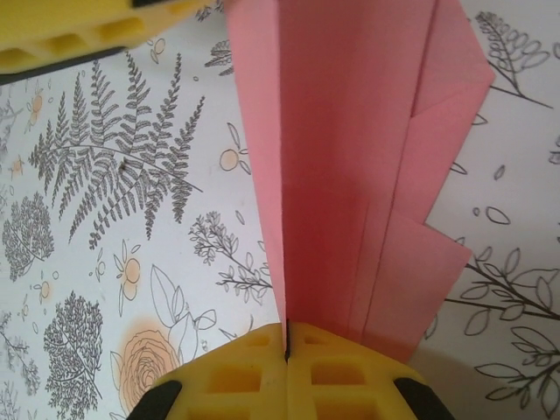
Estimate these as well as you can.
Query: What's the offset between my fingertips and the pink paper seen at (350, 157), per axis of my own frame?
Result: right: 1.7 cm, up: 4.6 cm, forward: 1.7 cm
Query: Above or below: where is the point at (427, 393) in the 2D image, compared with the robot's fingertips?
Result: below
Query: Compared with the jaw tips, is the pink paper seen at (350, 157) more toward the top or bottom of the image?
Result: top
